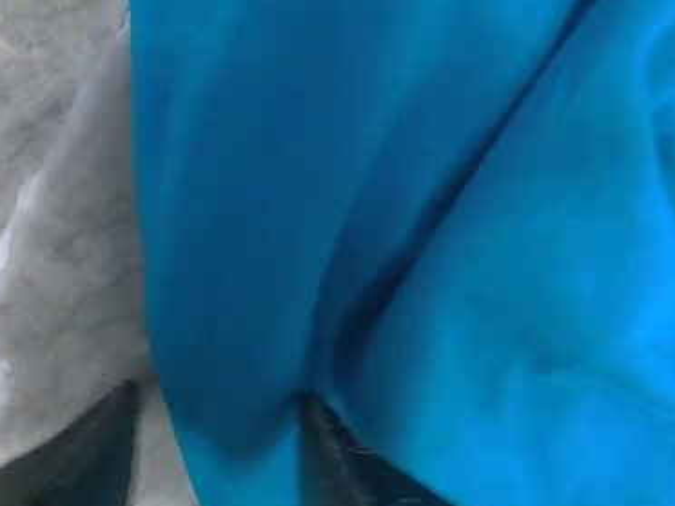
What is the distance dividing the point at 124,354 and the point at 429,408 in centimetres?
6.3

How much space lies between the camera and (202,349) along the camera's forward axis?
0.441 feet

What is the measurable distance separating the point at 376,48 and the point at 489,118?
0.93 inches

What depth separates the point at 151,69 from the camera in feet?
0.379

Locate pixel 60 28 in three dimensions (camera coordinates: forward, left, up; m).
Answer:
(0.113, 0.045, 0.036)

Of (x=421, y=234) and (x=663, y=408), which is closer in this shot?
(x=421, y=234)

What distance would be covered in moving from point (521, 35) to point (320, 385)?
72 millimetres

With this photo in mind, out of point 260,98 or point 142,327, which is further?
point 142,327

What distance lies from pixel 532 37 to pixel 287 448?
9.2 cm

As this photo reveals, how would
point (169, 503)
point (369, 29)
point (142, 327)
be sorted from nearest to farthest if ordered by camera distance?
point (369, 29)
point (142, 327)
point (169, 503)

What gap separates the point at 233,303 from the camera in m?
0.130

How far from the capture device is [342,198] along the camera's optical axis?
0.412ft

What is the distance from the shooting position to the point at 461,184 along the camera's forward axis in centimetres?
13.0

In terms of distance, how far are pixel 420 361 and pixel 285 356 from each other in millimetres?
26

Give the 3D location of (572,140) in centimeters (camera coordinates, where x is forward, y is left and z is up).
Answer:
(12.7, -3.9, 1.8)

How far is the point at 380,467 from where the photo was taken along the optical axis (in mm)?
100

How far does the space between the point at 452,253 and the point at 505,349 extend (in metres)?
0.025

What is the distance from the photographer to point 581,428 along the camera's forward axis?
0.159 metres

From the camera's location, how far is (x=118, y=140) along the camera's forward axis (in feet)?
0.406

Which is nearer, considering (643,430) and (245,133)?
(245,133)

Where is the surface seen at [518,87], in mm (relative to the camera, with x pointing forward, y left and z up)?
(126, -29, 27)

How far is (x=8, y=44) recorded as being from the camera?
0.111m

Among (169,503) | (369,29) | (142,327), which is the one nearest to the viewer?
(369,29)
